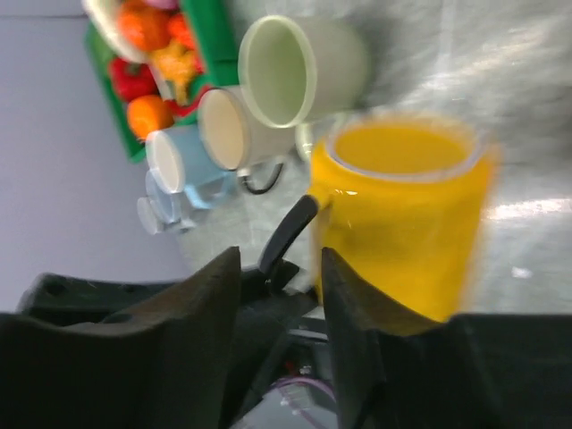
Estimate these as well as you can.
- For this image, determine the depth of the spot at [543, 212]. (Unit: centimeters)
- Roughly 25.8cm.
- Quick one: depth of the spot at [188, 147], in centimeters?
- 42.7cm.
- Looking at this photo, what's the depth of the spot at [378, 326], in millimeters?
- It's 69mm away.
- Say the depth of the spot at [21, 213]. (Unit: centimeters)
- Maybe 65.8cm.
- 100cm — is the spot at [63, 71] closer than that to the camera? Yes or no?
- yes
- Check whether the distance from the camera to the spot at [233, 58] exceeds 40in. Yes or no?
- no
